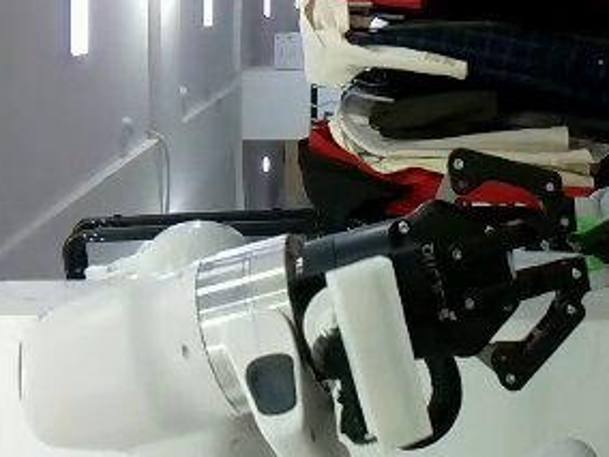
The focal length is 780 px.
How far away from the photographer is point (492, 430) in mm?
1953

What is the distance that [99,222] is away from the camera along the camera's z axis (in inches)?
94.52

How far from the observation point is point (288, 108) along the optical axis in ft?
21.424

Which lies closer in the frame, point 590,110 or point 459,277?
point 459,277

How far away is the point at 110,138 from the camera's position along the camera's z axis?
12.469ft

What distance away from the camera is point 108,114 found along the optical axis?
3783mm

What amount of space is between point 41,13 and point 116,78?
37.41 inches

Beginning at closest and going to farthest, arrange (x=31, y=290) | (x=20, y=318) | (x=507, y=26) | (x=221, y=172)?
1. (x=507, y=26)
2. (x=20, y=318)
3. (x=31, y=290)
4. (x=221, y=172)

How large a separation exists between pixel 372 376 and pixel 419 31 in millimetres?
1628

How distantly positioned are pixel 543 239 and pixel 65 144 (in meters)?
3.122

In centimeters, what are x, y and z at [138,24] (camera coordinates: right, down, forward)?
(-93.7, -112.6, 417.4)

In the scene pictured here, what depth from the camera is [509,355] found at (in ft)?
1.255

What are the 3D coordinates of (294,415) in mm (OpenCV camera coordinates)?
(-5, 81, 337)

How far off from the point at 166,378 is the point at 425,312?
135 mm

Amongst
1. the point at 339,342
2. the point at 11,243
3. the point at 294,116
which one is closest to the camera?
the point at 339,342

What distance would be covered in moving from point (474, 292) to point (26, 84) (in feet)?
9.151

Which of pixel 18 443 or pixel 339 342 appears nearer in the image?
pixel 339 342

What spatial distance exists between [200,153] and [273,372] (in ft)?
16.953

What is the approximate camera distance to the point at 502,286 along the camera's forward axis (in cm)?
37.1

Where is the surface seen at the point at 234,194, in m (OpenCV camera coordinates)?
(-0.575, -0.286, 6.397)

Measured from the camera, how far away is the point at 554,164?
77.23 inches

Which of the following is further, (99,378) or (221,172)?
(221,172)

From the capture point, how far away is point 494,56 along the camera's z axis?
1806 mm
